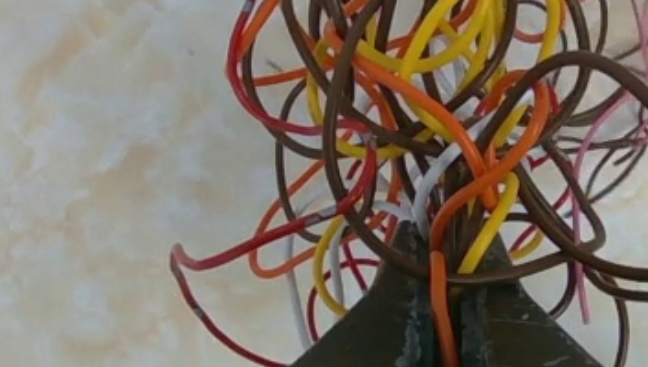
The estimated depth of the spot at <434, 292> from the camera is 4.2 inches.
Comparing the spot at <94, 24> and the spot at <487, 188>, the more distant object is the spot at <94, 24>.
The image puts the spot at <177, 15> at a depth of 12.4 inches.
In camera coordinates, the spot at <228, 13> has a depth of 12.2 inches.
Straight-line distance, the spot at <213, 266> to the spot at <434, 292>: 9.2 inches.
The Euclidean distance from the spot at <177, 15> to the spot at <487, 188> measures 9.0 inches.
